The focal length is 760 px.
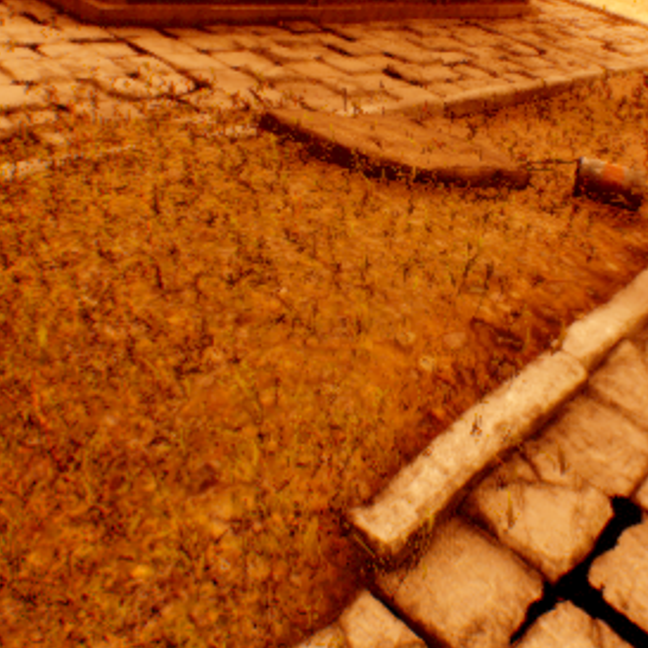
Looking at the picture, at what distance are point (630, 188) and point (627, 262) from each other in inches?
68.5

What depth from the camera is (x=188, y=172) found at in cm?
732

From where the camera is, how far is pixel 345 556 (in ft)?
14.3

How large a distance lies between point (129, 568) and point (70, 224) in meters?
3.58

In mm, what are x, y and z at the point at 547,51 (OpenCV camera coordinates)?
(5908, -7251, 18648)

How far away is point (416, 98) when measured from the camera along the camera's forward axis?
1238cm

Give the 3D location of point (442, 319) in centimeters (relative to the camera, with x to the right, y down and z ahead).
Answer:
(94, -7, 589)

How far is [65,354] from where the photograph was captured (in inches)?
217

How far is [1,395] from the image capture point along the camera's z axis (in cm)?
539

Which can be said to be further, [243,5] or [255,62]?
[243,5]

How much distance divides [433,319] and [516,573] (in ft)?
6.66

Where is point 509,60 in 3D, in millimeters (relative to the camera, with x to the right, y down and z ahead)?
(4392, -6279, 16855)

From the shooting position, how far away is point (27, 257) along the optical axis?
6490mm

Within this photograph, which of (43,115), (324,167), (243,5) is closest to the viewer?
(324,167)

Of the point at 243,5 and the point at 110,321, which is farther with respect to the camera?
the point at 243,5

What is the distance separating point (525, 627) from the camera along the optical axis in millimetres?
4143

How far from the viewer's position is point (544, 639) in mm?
4051

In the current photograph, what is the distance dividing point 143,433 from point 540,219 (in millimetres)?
5289

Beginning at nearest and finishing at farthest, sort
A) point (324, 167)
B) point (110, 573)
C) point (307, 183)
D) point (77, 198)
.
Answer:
point (110, 573)
point (77, 198)
point (307, 183)
point (324, 167)

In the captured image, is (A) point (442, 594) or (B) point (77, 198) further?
(B) point (77, 198)

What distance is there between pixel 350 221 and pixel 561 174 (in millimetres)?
4447

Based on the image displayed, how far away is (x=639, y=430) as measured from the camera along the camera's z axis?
550 centimetres

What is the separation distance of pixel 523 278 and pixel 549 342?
1.25 metres
